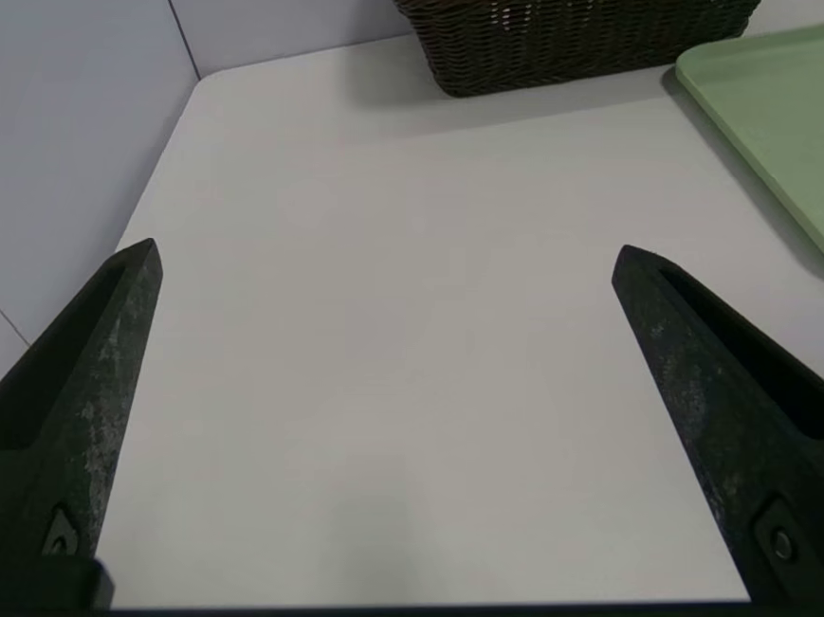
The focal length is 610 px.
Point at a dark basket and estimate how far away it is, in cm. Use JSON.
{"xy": [583, 18], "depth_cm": 44.3}
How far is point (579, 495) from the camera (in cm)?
24.6
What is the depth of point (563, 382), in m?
0.287
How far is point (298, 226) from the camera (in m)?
0.427
